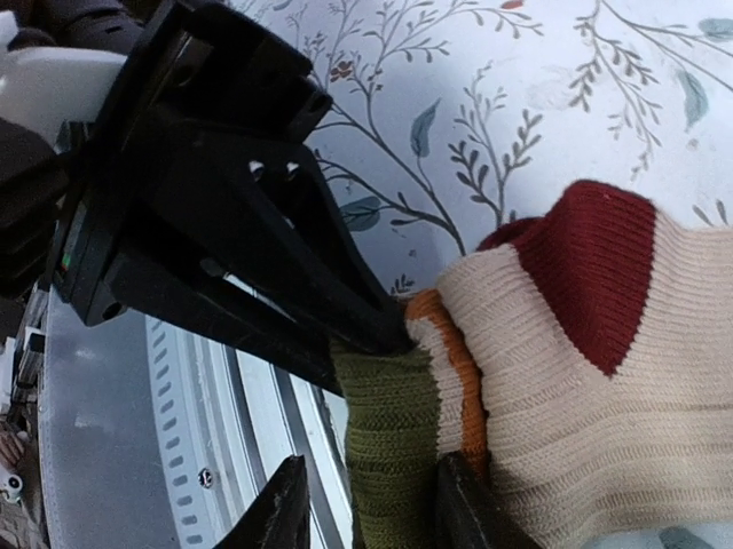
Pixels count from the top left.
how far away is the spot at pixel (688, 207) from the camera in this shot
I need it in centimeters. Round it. 9 cm
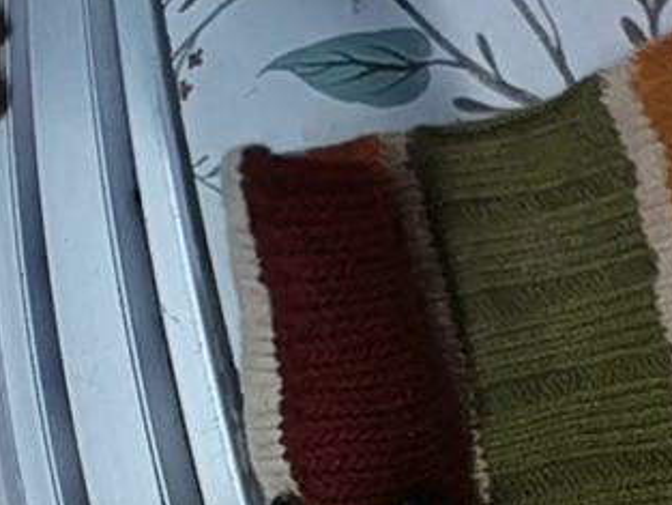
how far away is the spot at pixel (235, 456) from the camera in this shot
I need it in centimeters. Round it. 13 cm
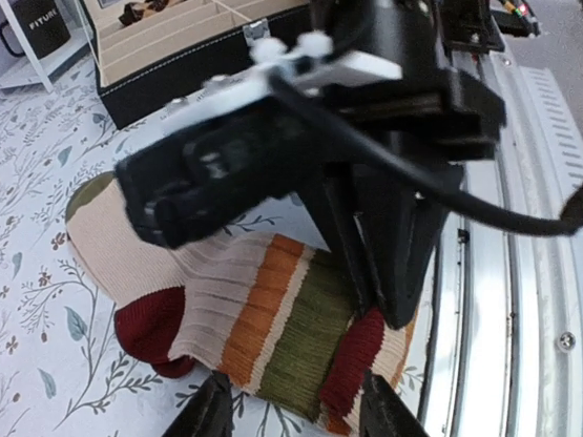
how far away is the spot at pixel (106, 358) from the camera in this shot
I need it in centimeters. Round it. 19 cm
